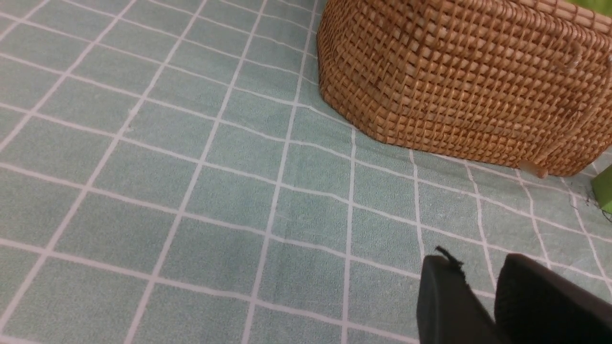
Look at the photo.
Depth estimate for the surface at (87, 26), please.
roughly 313 mm
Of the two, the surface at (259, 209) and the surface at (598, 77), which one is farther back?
the surface at (598, 77)
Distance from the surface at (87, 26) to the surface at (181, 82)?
roughly 84 mm
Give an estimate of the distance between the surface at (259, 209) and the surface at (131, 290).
roughly 81 mm
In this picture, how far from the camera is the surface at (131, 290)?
roughly 195 mm
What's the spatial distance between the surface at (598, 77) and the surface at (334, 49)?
roughly 180 mm
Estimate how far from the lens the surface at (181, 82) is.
roughly 303 mm
